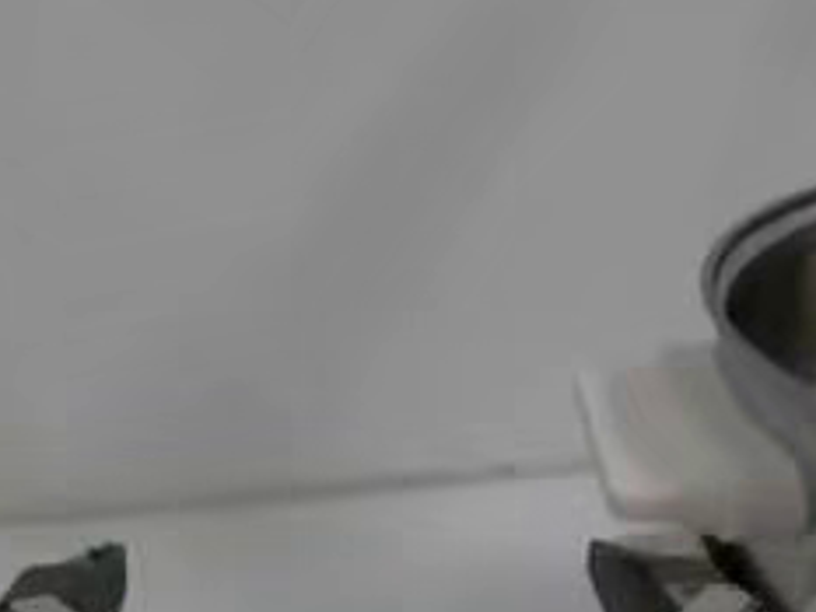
**Question:** What does the white handle measure across?
**Answer:** 4.0 cm

